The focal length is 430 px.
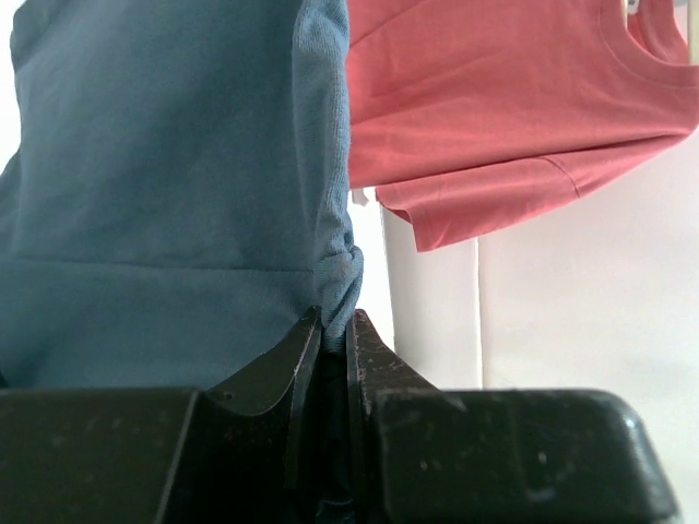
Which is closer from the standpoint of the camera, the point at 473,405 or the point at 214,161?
the point at 473,405

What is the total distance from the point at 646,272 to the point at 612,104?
314mm

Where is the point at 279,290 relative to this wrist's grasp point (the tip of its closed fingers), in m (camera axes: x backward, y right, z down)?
(-0.003, -0.020, -0.008)

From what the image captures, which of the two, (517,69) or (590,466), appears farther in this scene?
(517,69)

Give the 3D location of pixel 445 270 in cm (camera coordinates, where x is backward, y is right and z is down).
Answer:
(-75.3, 16.3, 0.4)

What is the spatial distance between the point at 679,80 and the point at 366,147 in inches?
11.79

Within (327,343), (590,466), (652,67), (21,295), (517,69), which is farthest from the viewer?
(517,69)

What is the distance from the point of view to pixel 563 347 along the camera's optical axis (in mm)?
686

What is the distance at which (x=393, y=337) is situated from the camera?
819 millimetres

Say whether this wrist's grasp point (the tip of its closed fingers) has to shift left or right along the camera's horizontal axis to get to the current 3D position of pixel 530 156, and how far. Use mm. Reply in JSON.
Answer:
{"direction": "right", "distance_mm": 181}

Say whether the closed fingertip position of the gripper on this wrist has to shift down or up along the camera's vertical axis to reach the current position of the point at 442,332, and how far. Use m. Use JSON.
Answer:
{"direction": "down", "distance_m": 0.101}

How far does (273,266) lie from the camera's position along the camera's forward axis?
0.155 m

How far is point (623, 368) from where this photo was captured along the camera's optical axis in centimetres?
64.8

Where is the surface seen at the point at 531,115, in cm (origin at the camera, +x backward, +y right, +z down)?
(-43.7, 18.4, -15.7)

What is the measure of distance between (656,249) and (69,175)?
688 millimetres

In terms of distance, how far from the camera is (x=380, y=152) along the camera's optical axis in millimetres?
481

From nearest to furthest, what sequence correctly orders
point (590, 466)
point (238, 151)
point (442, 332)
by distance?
point (590, 466) → point (238, 151) → point (442, 332)

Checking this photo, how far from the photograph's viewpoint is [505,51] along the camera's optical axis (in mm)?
470

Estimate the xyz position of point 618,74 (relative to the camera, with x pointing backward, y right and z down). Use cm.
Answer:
(-40.3, 25.4, -18.5)

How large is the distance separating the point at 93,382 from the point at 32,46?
149 mm

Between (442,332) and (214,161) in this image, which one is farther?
(442,332)

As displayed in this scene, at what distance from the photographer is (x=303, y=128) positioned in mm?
130

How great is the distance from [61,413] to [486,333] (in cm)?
76.3

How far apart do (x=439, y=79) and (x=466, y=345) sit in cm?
45.3

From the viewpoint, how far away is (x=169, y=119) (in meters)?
0.163

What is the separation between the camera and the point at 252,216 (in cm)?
15.8

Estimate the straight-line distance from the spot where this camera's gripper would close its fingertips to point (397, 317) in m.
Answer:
0.676
